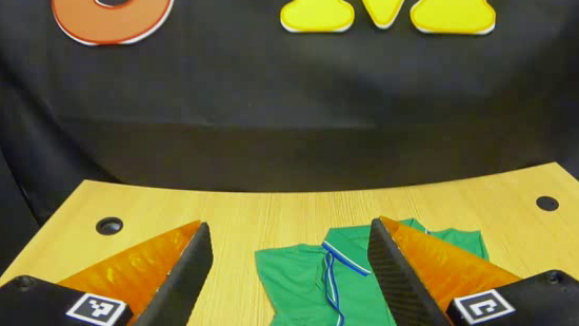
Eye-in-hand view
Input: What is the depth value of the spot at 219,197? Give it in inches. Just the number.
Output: 23.9
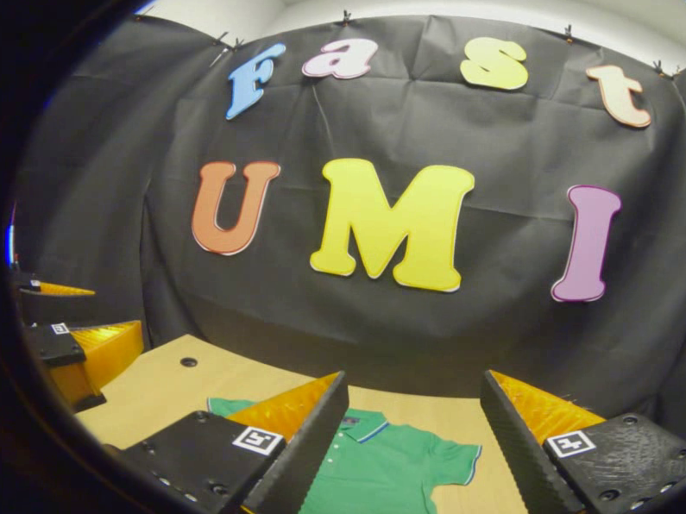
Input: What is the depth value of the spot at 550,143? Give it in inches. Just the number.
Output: 18.2
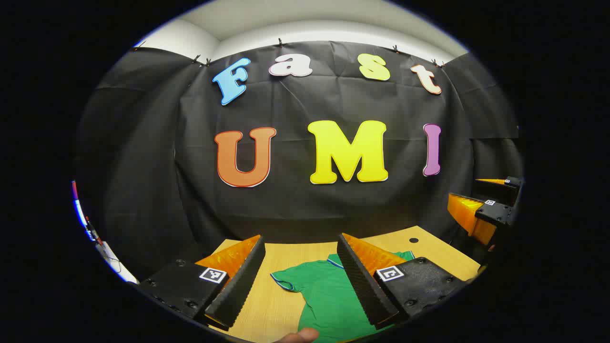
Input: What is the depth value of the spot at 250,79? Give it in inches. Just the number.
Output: 24.0
